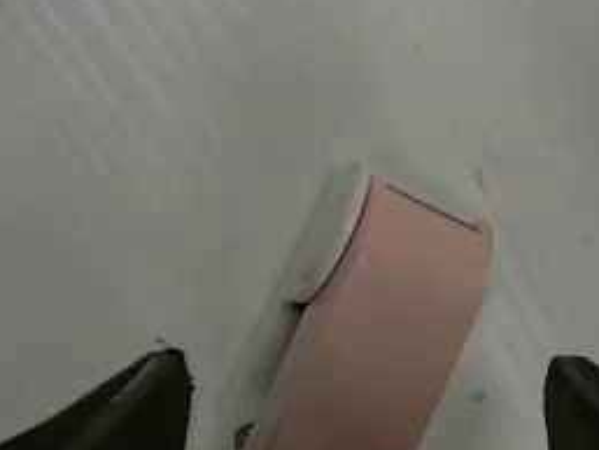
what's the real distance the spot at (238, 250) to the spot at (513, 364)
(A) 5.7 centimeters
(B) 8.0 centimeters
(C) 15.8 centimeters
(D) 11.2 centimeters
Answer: A
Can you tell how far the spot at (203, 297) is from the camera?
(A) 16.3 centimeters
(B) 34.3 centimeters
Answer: A
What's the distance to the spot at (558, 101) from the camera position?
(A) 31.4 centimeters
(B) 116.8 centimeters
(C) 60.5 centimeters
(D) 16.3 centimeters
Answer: D
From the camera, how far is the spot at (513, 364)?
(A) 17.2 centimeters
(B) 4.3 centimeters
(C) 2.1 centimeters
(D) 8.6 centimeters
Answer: A
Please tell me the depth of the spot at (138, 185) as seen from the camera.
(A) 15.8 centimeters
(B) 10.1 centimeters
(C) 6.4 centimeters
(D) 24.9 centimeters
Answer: A
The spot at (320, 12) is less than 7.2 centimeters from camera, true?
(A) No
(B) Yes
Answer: A
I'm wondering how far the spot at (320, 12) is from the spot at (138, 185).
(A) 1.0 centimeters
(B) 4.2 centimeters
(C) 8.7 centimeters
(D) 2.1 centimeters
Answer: B
